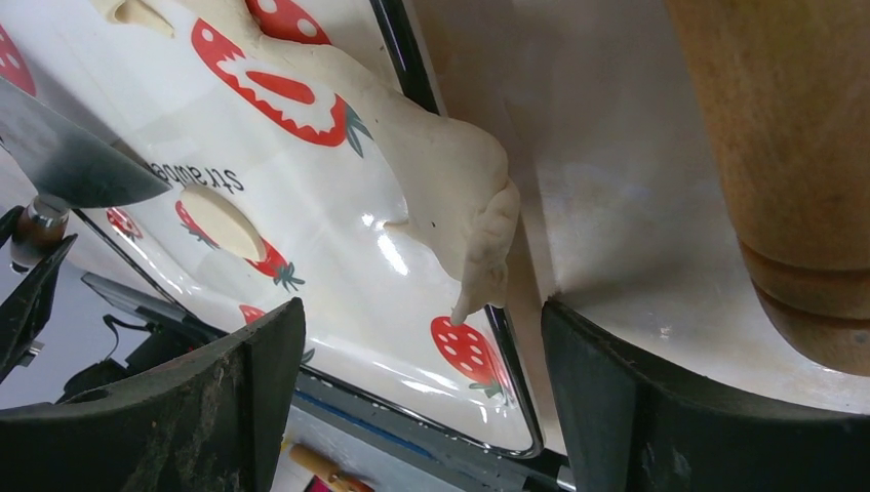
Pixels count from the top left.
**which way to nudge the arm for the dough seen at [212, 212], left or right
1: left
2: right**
1: left

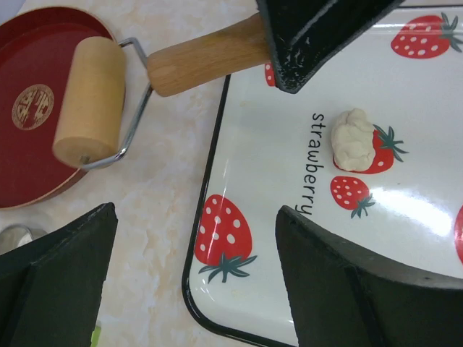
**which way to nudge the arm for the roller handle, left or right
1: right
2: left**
1: right

